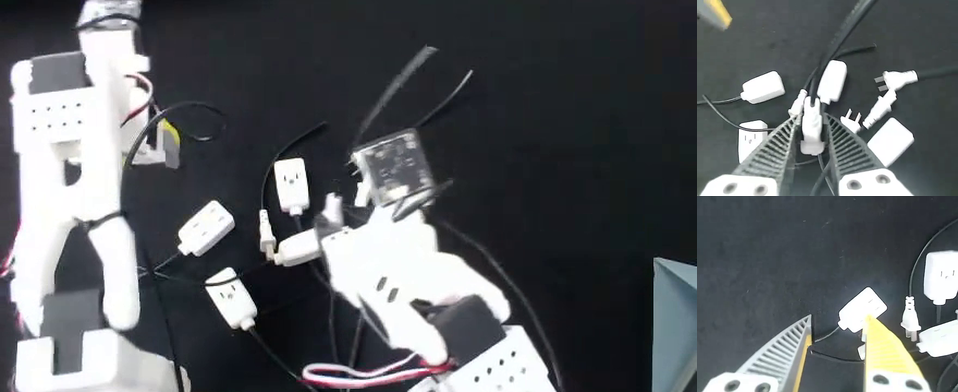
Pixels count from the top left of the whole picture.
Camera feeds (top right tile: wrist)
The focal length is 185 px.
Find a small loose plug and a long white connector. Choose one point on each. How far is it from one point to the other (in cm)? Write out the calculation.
Small loose plug: pixel (797, 106), depth ≈ 22.7 cm
Long white connector: pixel (810, 134), depth ≈ 12.1 cm
Gap in the image plane ≈ 2.7 cm
Depth gap = 22.7 - 12.1 = 10.6 cm
Total distance = √(gap in the image plane² + depth gap²) = √(2.7² + 10.6²) = 10.9 cm
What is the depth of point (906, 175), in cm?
19.8
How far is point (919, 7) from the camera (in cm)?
27.6
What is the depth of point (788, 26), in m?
0.30
